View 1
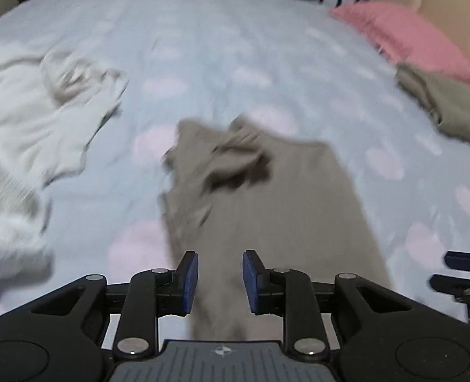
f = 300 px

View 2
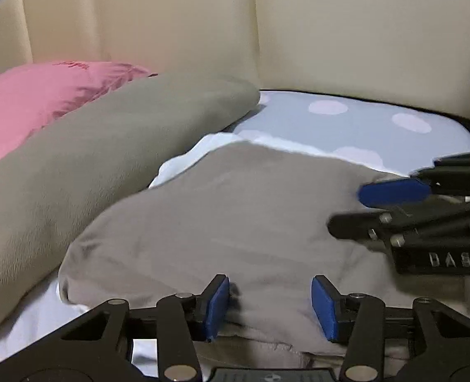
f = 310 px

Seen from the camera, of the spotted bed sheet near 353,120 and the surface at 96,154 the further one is the spotted bed sheet near 353,120.
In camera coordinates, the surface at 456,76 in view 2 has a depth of 0.441 m.
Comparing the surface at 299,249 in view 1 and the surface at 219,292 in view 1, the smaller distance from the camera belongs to the surface at 219,292 in view 1.
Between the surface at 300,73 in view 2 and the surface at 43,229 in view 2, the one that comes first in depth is the surface at 43,229 in view 2.
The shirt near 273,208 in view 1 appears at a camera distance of 0.303 m.
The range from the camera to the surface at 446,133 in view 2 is 0.362 m.
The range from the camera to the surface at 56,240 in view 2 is 0.221 m.
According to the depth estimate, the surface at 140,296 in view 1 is 0.083 m from the camera.
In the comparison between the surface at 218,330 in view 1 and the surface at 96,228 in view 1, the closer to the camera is the surface at 218,330 in view 1.
